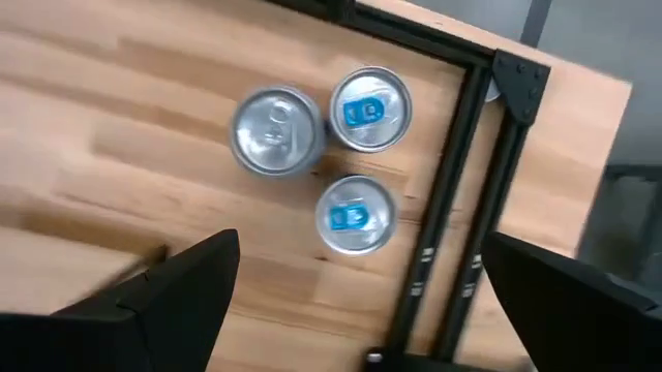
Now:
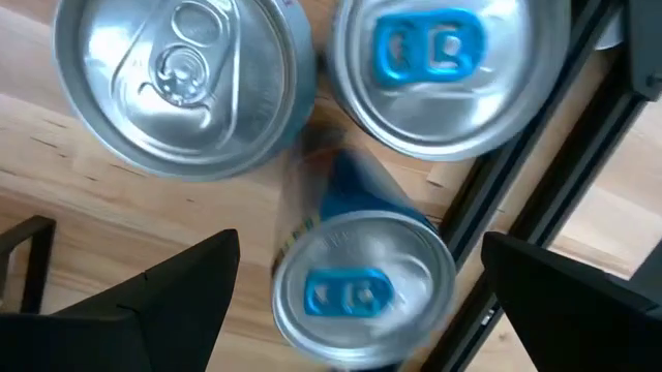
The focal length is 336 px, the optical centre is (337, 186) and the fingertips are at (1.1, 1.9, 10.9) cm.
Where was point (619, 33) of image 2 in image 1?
[496, 90]
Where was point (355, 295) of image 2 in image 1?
[352, 216]
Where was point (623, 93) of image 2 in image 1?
[511, 124]
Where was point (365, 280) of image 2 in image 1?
[356, 209]
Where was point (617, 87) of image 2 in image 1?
[507, 122]
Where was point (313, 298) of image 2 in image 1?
[334, 221]
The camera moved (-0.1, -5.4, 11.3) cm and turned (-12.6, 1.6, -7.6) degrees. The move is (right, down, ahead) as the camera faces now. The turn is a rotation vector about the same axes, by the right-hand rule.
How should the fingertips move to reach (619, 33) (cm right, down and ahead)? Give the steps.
Same point in image 1: (496, 90)
Lens distortion: small
With the camera's turn undone = (496, 90) rotated by (12.6, -1.6, 7.6) degrees = (515, 29)
Disparity in x = 515 - 619 = -104 px
Pixels from centre = 515 - 337 = 178 px
Depth = (focal length × move right - pixels from centre × move ahead) / disparity = (336 × (-0.1) - 178 × 11.3) / (-104) = (-33.6 - 2011.4) / (-104) = -2045 / (-104) = 19.7 cm
Right of the camera ≈ 16.8 cm
Down from the camera ≈ -9.0 cm
Offset = (right, down, depth) - fingertips = (16.8, -9.0, 19.7) - (1.1, 1.9, 10.9) = (15.7, -10.9, 8.8) cm
Between the fingers? no
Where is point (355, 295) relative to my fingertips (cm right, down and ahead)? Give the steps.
Same point in image 1: (352, 216)
Lens distortion: small
With the camera's turn undone = (352, 216) rotated by (12.6, -1.6, 7.6) degrees = (343, 143)
Disparity in y = 143 - 295 = -152 px
Pixels from centre = 143 - 186 = -43 px
Depth = (focal length × move down - pixels from centre × move ahead) / disparity = (336 × (-5.4) - (-43) × 11.3) / (-152) = (-1814.4 - (-485.9)) / (-152) = -1328.5 / (-152) = 8.7 cm
Right of the camera = (x - centre x) × depth / focal length = (355 - 337) × 8.7 / 336 = 0.5 cm
Down from the camera = (y - centre y) × depth / focal length = (295 - 186) × 8.7 / 336 = 2.8 cm
Offset = (right, down, depth) - fingertips = (0.5, 2.8, 8.7) - (1.1, 1.9, 10.9) = (-0.6, 0.9, -2.2) cm
Between the fingers? yes
